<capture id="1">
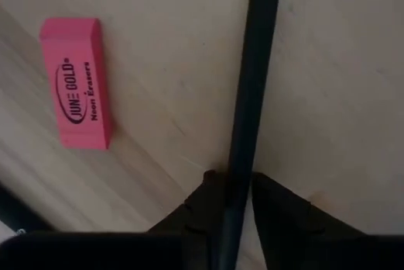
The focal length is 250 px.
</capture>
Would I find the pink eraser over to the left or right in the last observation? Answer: Left
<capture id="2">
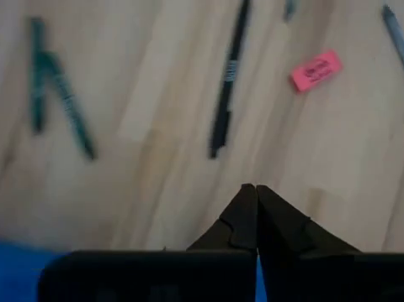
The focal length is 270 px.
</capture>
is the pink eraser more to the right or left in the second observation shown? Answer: Right
